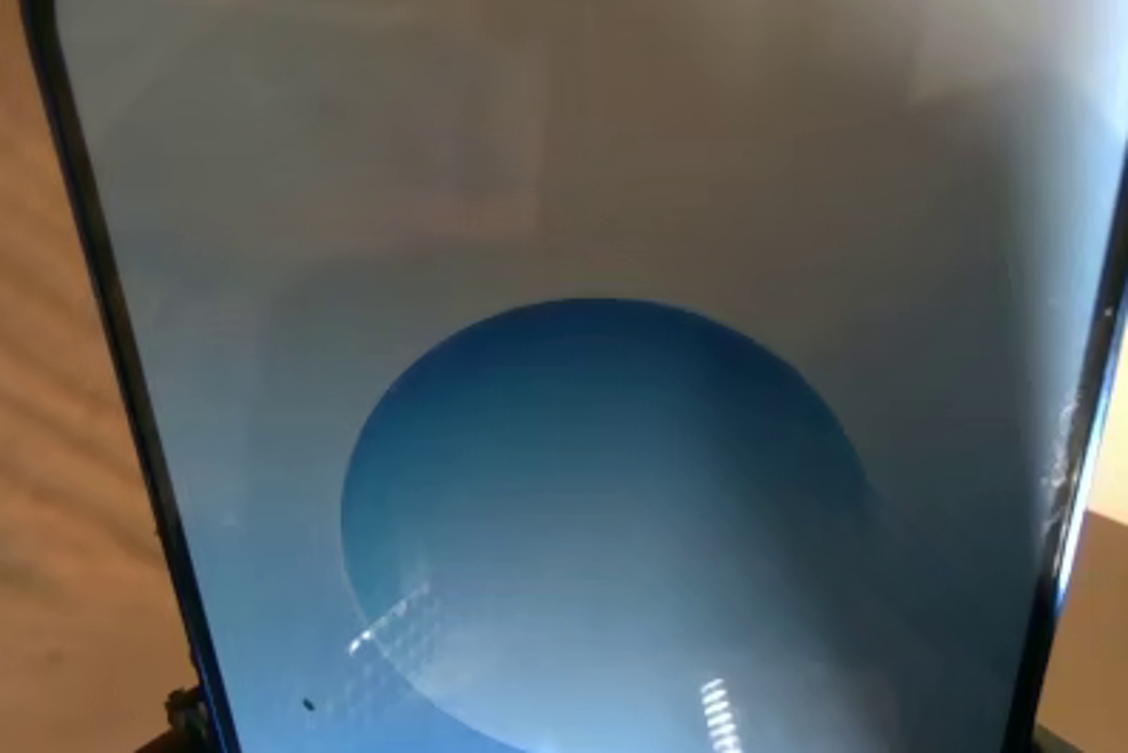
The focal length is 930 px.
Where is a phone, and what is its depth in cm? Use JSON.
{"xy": [612, 234], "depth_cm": 6.8}
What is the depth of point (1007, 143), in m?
0.06
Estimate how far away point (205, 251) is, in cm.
6.9
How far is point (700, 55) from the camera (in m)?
0.06
